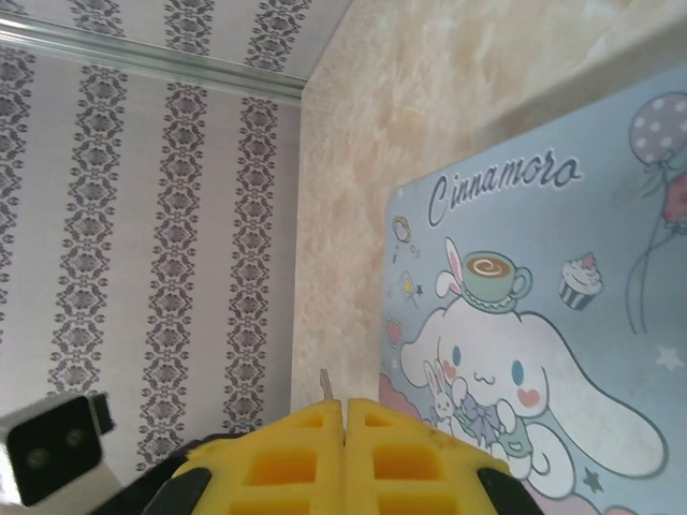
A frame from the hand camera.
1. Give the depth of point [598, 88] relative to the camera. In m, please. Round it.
0.20
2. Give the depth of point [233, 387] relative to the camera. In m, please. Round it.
0.74
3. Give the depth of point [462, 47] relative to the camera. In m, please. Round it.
0.31
